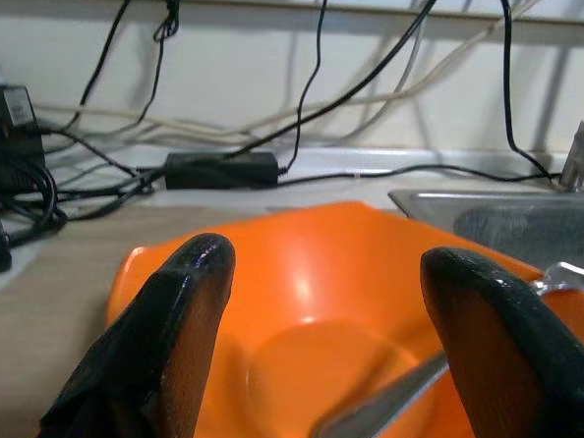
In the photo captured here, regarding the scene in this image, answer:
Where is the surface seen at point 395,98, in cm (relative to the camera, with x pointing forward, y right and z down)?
(52.8, 13.8, -16.0)

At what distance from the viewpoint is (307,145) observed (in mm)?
543

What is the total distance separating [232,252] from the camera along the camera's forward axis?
4.12 inches

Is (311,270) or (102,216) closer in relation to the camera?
(311,270)

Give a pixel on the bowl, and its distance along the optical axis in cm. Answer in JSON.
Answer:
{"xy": [314, 314], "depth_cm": 24.1}

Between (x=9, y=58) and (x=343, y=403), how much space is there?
0.536 meters

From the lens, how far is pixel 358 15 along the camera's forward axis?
47.7 cm

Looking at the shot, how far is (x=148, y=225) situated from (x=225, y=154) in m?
0.144

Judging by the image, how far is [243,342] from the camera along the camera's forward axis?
21.1cm

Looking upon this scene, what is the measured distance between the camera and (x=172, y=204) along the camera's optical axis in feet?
1.430

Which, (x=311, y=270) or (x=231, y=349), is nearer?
(x=231, y=349)

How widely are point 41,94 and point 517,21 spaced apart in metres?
0.596

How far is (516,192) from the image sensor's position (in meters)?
0.510

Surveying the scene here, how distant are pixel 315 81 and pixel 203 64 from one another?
5.48 inches

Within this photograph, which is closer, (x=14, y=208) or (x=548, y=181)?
(x=14, y=208)

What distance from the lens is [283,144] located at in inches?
20.30

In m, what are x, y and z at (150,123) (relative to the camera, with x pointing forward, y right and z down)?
(0.501, -0.177, -0.120)

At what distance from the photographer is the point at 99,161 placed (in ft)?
1.603
